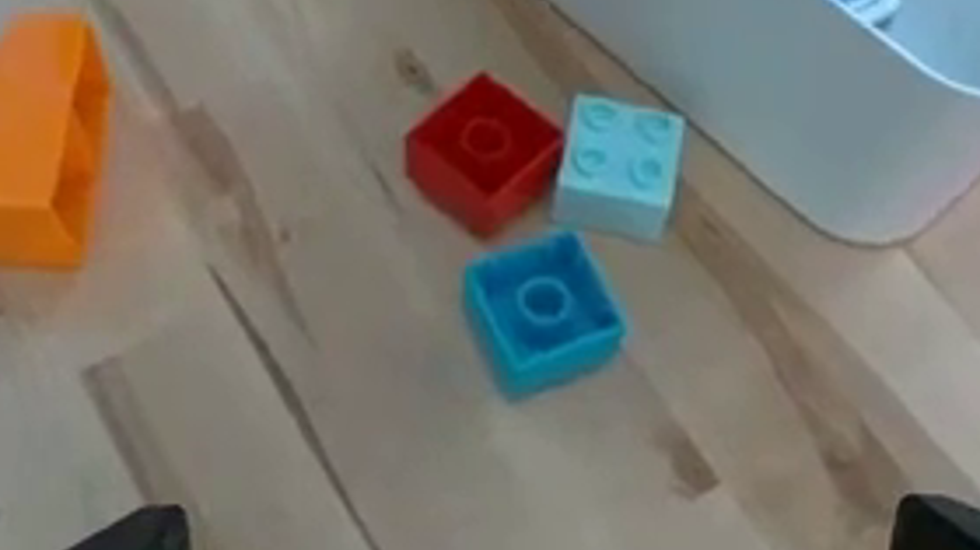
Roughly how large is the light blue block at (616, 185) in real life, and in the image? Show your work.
Real span ≈ 3.6 cm
Edge pixels: (607, 229), (634, 106)
Apparent span = √((634 − 607)² + (229 − 106)²) = 126 px
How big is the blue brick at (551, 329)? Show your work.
Real span ≈ 3.6 cm
Edge pixels: (515, 247), (572, 375)
Apparent span = √((572 − 515)² + (375 − 247)²) = 140 px
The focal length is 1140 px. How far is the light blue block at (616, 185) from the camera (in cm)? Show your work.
Distance = focal length × real span ÷ apparent span = 1140 × 3.6 ÷ 126 = 32.6 cm
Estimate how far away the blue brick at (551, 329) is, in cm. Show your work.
Distance = focal length × real span ÷ apparent span = 1140 × 3.6 ÷ 140 = 29.3 cm
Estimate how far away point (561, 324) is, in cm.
29.0
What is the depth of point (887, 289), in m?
0.324
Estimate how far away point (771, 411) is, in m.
0.306
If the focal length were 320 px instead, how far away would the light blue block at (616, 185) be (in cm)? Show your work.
Distance = focal length × real span ÷ apparent span = 320 × 3.6 ÷ 126 = 9.1 cm
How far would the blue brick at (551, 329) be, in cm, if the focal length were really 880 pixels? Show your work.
Distance = focal length × real span ÷ apparent span = 880 × 3.6 ÷ 140 = 22.6 cm
